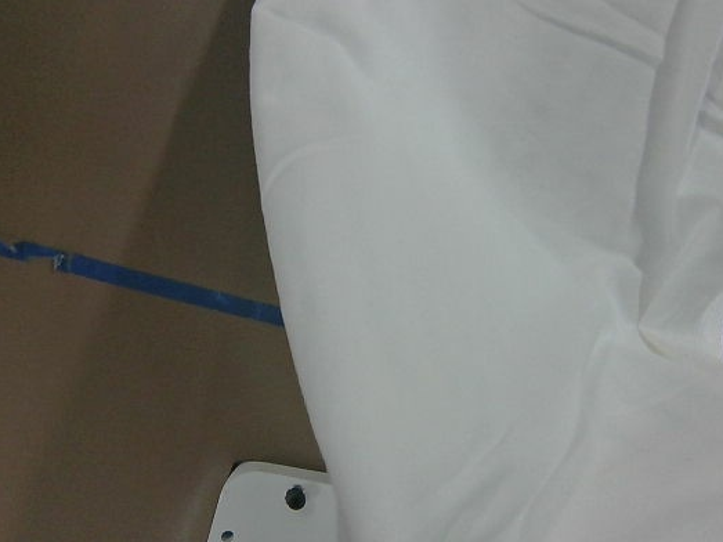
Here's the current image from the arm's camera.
**Checking: how far is point (x=221, y=194) from point (x=209, y=33), in cm? Digits only.**
8.0

**Guess how far point (x=133, y=39) is from the lens. Give it in cm. Digits only.**
31.3

**Please tell me the depth of point (x=647, y=412) as seen from the camera. Give it in cm. Digits only.**
33.5

**What's the camera's distance to point (x=209, y=33), in cm? Digits only.**
32.0

